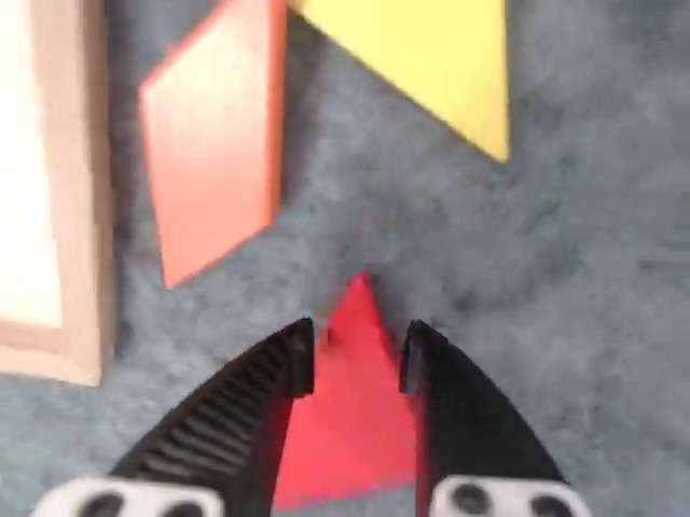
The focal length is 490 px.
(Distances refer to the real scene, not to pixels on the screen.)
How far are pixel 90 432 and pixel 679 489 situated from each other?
184 millimetres

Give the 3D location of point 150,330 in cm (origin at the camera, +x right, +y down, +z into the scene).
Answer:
(-5.1, 2.1, 13.3)

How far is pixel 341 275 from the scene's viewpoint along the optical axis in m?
0.122

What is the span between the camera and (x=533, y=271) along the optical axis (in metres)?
0.118

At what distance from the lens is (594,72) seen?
0.318 ft

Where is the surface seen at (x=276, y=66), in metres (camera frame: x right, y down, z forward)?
(-0.011, -0.034, 0.090)

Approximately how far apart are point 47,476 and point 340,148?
0.485ft

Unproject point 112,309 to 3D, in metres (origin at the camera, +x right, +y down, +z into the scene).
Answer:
(-0.058, 0.015, 0.127)

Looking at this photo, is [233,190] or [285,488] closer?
[233,190]

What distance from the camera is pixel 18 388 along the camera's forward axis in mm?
145

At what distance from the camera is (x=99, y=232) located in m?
0.114

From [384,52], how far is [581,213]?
2.28 inches

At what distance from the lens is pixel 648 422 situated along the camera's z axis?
13.9cm

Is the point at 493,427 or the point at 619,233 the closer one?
the point at 493,427

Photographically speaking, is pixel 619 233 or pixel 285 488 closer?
pixel 619 233

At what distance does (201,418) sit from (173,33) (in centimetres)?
7.5

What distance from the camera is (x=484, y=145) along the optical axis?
0.321 ft

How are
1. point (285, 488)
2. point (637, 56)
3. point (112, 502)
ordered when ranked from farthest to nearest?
1. point (285, 488)
2. point (637, 56)
3. point (112, 502)

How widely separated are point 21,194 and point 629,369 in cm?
15.7

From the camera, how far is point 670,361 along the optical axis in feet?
0.423

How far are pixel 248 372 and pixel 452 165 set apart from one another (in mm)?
63

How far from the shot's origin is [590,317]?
0.124 metres

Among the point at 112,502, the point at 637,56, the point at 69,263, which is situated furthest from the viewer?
the point at 69,263
